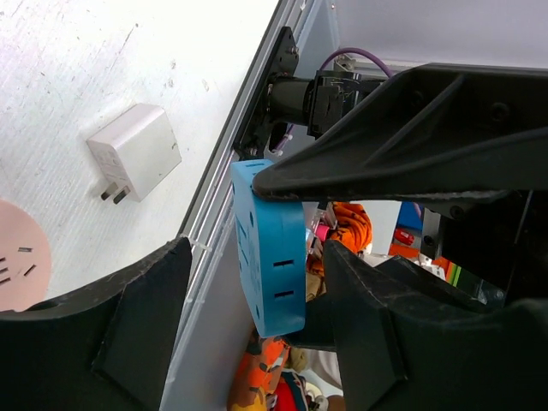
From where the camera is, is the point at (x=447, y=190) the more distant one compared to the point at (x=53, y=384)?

yes

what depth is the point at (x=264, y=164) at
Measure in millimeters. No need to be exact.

about 132 mm

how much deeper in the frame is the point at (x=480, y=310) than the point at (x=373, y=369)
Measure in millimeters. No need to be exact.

about 56 mm

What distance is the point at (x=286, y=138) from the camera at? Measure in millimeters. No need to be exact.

about 550 mm

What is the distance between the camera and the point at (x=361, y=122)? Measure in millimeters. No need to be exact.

about 123 mm

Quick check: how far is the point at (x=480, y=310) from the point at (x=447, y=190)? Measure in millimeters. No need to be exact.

about 71 mm

